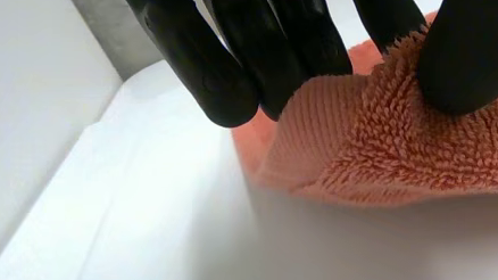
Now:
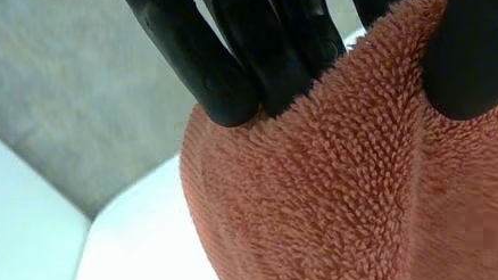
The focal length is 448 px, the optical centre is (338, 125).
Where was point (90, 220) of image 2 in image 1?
[122, 79]
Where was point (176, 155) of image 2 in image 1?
hidden
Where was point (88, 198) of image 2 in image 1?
[123, 58]
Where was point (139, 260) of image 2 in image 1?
[171, 106]
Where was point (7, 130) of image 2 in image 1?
out of view
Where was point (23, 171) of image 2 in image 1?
[66, 5]
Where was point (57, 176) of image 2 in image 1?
[98, 25]
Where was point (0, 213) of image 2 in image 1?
[38, 28]
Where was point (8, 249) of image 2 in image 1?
[39, 63]
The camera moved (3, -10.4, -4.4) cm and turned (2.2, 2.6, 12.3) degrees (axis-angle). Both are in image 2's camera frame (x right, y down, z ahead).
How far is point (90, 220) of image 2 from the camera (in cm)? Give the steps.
Match in image 1: (122, 79)
Lens distortion: small
Without the rotation = (122, 79) rotated by (-2.2, -2.6, -12.3) degrees = (94, 146)
Parallax in y = 146 - 220 = -74 px
Pixels from centre = 146 - 125 = 21 px
Depth = (focal length * move down - pixels from centre * move ahead) / parallax = (448 * (-10.4) - 21 * (-4.4)) / (-74) = (-4659.2 - (-92.4)) / (-74) = -4566.8 / (-74) = 61.7 cm
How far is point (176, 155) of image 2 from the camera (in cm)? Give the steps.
Match in image 1: hidden, so can't triangulate
Depth by eye ≈ 64.1 cm
